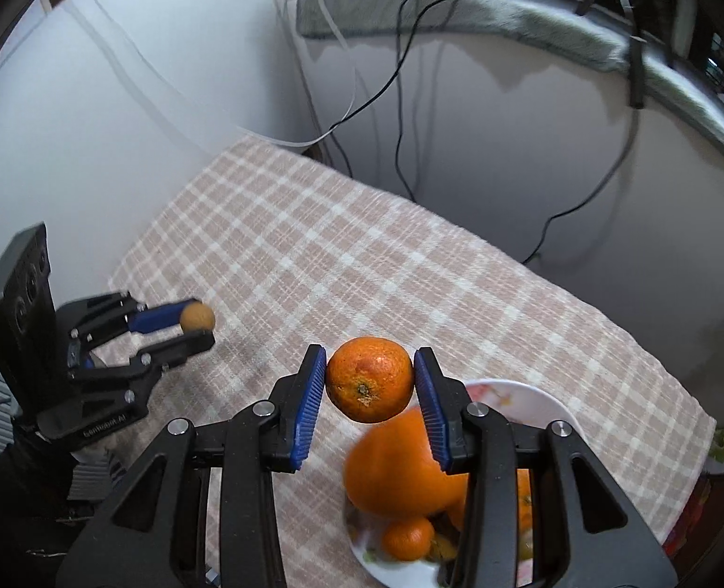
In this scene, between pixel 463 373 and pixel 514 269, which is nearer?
pixel 463 373

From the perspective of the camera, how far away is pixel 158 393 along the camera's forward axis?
0.769 ft

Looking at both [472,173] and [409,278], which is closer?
[409,278]

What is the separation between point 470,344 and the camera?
0.711 feet

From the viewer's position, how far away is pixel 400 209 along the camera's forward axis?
0.923ft

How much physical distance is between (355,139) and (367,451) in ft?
1.649

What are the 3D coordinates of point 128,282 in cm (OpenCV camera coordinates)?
(-32.4, -1.1, 30.5)

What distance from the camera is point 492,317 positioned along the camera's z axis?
0.222m

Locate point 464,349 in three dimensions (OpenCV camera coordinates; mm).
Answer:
(81, 45, 216)

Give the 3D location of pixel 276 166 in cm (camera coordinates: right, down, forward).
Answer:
(-11.3, -16.6, 34.0)

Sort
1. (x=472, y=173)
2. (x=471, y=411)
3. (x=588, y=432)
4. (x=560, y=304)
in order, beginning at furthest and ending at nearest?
(x=472, y=173) → (x=560, y=304) → (x=588, y=432) → (x=471, y=411)

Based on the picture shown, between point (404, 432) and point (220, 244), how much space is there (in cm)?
28.0

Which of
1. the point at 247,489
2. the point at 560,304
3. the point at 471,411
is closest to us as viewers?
the point at 247,489

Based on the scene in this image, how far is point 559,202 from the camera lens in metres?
0.297

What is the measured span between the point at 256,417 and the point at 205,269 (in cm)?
26.9

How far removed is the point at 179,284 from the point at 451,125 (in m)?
0.397

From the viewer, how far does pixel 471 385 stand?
0.174 metres

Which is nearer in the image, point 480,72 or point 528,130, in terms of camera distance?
point 480,72

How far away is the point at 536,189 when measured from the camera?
1.019 feet

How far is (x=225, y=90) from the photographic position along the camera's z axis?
0.324 metres

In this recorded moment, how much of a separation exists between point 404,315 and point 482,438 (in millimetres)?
172

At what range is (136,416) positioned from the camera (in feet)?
0.368

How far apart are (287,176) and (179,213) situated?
171 mm
